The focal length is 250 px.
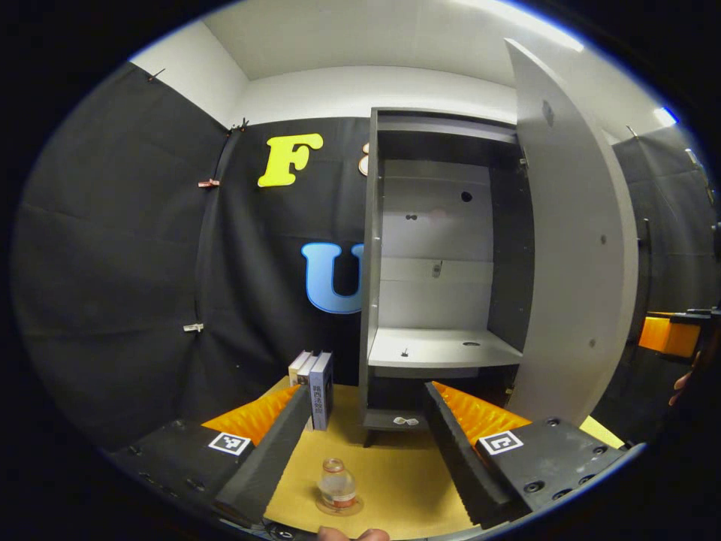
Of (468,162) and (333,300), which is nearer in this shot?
(468,162)

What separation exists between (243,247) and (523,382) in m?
1.08

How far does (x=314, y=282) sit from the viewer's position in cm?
92.7

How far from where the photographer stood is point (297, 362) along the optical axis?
0.61m

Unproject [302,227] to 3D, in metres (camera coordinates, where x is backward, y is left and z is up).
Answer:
(-0.933, 0.234, 0.197)

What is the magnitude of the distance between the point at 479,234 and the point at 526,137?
1.266ft

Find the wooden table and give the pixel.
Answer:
(405, 488)

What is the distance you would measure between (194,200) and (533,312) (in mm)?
1267

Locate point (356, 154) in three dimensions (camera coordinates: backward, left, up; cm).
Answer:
(-93.6, 2.0, 57.4)

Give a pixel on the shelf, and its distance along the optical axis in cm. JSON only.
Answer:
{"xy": [438, 349], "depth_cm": 51.5}

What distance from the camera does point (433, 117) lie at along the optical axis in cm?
44.7

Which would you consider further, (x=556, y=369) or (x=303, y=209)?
(x=303, y=209)

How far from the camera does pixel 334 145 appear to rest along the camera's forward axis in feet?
3.08

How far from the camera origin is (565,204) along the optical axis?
0.958ft

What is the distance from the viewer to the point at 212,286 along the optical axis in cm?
92.8

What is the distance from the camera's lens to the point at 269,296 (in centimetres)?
94.5

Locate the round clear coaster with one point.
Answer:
(339,511)

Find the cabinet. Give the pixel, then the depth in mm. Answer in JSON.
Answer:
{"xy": [438, 278], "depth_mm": 707}

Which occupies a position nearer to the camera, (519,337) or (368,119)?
(519,337)

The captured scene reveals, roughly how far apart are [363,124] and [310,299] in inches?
37.22

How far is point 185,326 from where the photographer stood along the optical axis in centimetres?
80.3
